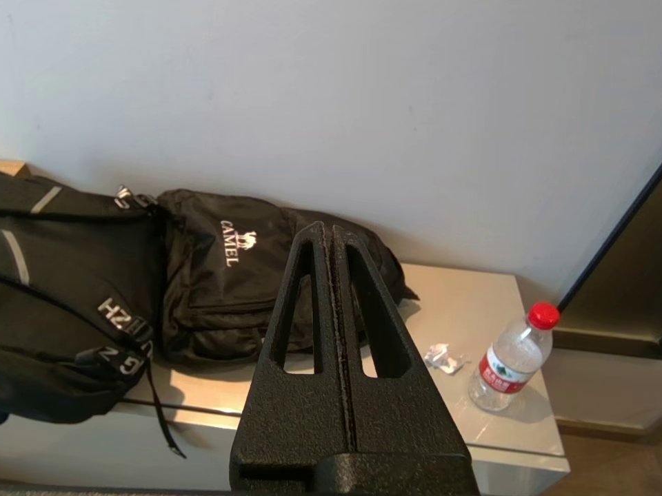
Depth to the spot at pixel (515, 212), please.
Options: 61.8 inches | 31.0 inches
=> 31.0 inches
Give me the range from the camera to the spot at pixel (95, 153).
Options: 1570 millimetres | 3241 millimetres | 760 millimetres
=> 760 millimetres
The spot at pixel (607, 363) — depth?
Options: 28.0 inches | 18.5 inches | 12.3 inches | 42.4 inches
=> 42.4 inches
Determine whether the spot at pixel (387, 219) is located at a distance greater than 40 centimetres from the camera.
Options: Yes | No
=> Yes
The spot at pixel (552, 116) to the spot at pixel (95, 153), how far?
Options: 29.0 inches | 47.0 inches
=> 29.0 inches
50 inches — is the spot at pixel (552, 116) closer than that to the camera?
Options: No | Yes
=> Yes
